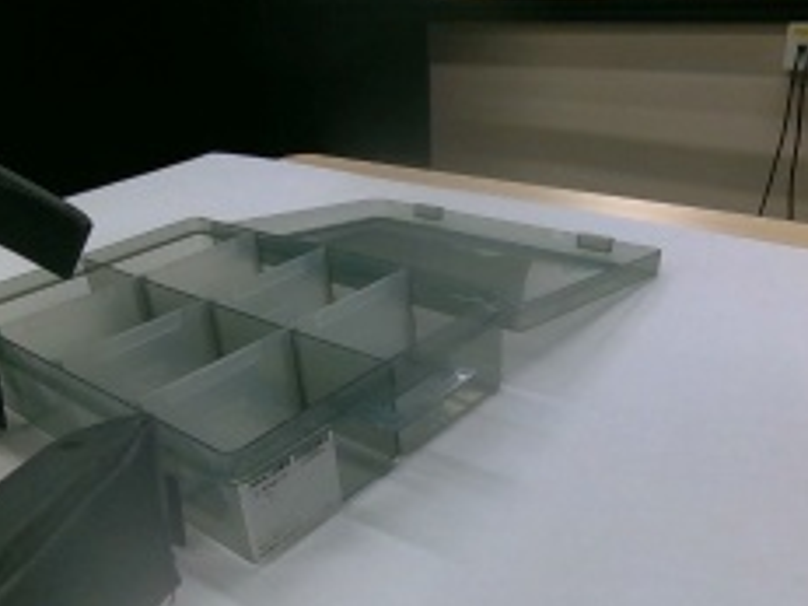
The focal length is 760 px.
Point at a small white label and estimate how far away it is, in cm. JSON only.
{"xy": [295, 492], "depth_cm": 22.2}
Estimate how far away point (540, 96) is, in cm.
160.5
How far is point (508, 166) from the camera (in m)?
1.725
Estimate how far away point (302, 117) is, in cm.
114.7
